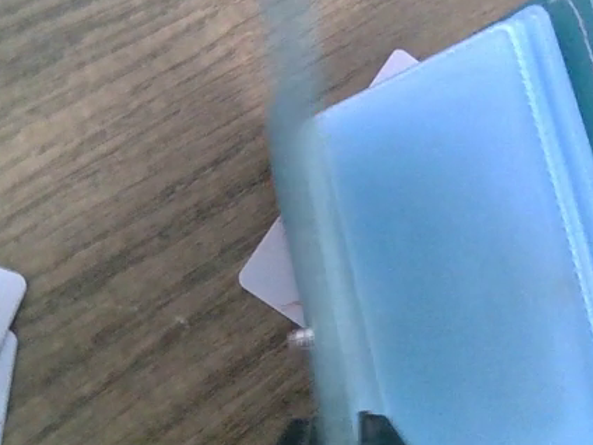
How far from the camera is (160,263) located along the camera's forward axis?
0.450 feet

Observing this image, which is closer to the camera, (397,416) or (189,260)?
(397,416)

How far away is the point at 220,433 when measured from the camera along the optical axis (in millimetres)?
131

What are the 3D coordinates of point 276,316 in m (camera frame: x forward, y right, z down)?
(0.140, -0.005, 0.024)

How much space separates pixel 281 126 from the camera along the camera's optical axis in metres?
0.150

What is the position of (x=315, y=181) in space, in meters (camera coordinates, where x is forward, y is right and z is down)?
(0.133, 0.005, -0.010)

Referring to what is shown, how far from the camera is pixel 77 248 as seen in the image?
5.28 inches

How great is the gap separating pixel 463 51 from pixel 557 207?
3.6 cm

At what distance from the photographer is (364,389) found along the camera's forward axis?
120mm

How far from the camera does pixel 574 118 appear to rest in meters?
0.097

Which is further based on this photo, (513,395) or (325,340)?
(325,340)

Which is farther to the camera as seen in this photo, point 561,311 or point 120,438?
point 120,438

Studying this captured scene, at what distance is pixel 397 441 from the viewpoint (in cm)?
7.8

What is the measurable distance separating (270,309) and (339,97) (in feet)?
0.209

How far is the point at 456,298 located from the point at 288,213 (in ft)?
0.171

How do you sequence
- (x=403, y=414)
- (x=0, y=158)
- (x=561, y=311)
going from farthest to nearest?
(x=0, y=158)
(x=403, y=414)
(x=561, y=311)

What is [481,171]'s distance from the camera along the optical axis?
0.104 meters

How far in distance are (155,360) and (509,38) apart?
10.4 cm

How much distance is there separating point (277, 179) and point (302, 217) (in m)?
0.015

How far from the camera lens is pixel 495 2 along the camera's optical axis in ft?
0.585

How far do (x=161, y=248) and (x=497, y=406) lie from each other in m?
0.086

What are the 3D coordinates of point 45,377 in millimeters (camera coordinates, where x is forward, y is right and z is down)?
(126, -57, 35)

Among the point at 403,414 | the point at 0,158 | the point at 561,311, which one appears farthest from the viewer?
the point at 0,158
